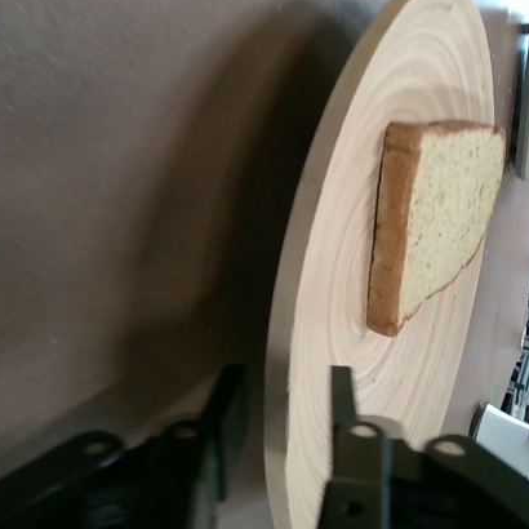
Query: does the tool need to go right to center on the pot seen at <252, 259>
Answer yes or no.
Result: Not in the image.
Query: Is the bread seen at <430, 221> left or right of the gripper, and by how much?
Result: Right: 2.9 inches.
